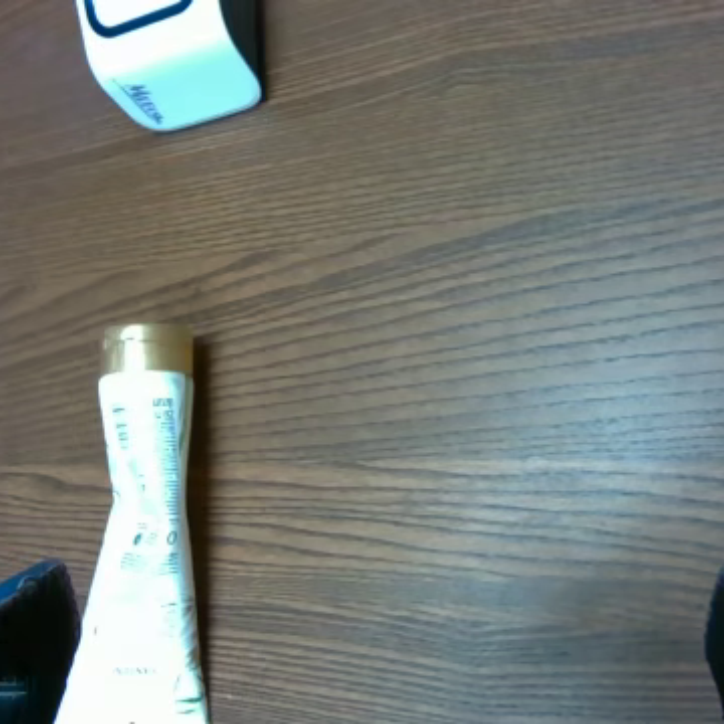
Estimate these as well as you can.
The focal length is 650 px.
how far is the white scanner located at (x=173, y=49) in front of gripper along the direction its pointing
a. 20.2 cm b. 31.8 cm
b. 31.8 cm

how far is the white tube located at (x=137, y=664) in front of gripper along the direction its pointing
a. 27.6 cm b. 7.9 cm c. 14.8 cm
c. 14.8 cm

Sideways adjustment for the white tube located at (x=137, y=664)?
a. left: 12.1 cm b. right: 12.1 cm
a. left: 12.1 cm

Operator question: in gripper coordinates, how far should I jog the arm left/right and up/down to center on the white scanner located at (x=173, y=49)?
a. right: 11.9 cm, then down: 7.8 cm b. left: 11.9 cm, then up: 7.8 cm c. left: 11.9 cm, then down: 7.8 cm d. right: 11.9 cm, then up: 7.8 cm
b. left: 11.9 cm, then up: 7.8 cm

